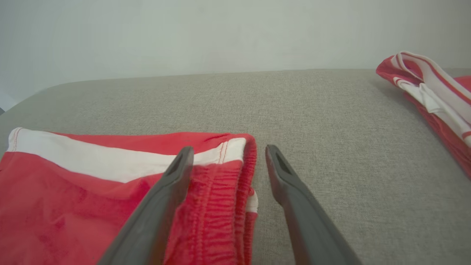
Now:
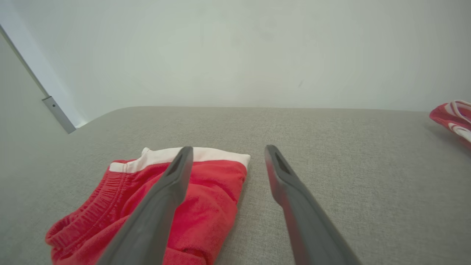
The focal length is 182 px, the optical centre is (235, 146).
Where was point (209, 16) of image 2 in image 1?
out of view
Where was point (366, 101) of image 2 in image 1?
[320, 61]
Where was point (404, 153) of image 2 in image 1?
[348, 112]
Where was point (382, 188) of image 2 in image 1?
[321, 151]
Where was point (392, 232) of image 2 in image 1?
[326, 198]
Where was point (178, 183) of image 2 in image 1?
on the gripper
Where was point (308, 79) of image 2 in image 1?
[261, 39]
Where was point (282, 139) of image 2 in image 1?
[225, 107]
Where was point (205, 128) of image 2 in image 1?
[140, 101]
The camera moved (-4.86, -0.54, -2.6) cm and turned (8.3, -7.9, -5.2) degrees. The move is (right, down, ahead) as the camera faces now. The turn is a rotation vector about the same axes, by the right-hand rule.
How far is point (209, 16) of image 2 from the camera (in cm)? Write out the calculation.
Same point in image 1: out of view, so can't triangulate
Depth: about 46.7 cm
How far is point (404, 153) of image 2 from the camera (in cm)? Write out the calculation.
Same point in image 1: (348, 112)
Lens distortion: too large to triangulate
Depth: about 21.5 cm
